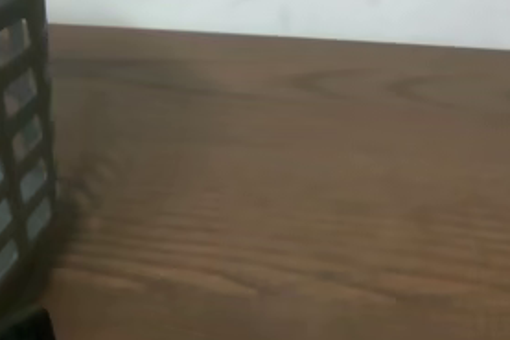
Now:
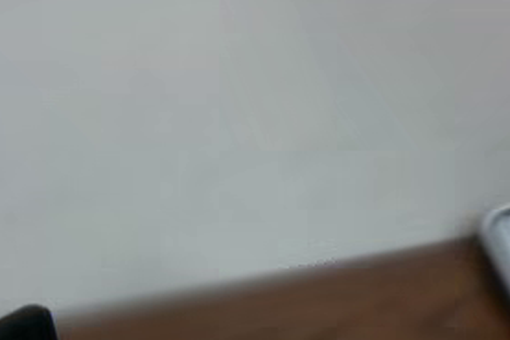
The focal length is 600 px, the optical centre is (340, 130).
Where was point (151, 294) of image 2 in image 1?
[249, 21]
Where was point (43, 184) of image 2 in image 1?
out of view
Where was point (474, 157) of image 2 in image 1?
out of view
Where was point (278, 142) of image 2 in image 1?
out of view
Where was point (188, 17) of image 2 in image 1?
out of view
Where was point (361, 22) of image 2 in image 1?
out of view
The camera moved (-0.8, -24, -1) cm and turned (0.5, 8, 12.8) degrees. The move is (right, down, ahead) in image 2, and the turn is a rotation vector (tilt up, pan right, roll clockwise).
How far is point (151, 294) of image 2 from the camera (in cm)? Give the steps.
Match in image 1: (249, 21)
Lens distortion: small
Corrected for the turn = (249, 21) rotated by (-0.5, -8, -12.8) degrees = (139, 56)
Shift in y = 56 - 294 = -238 px
Pixels from centre = 56 - 130 = -74 px
Depth = (focal length × move down - pixels from centre × move ahead) / shift = (600 × (-24) - (-74) × (-1)) / (-238) = (-14400 - 74) / (-238) = -14474 / (-238) = 60.8 cm
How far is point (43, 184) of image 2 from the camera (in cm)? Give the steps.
Match in image 1: out of view, so can't triangulate
Depth ≈ 51.9 cm
